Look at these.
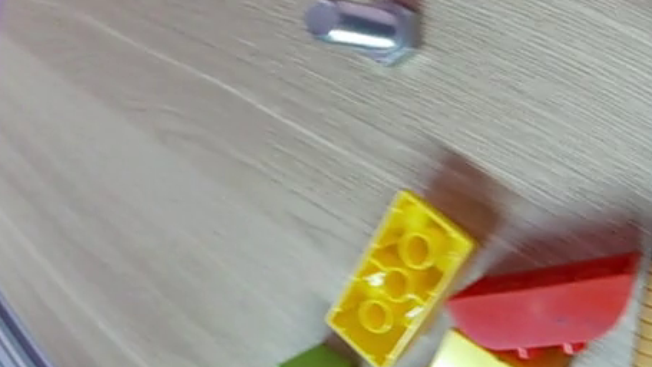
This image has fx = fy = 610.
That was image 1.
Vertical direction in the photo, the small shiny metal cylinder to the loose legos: down.
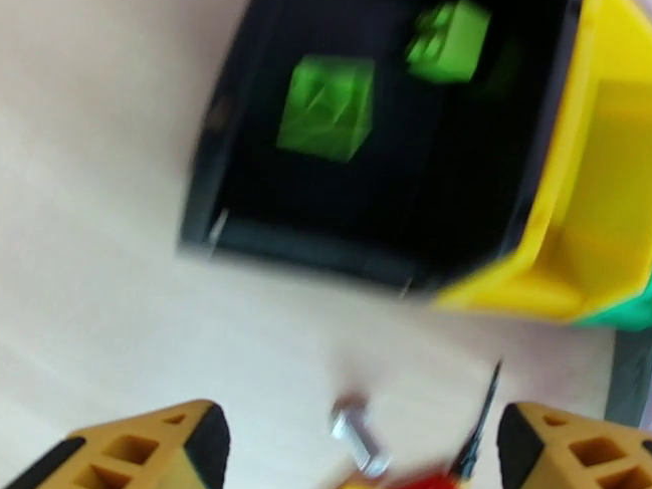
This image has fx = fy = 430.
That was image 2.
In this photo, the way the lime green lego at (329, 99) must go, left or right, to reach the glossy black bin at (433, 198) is right.
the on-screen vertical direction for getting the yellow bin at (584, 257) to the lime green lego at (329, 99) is up
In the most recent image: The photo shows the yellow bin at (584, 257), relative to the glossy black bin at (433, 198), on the right.
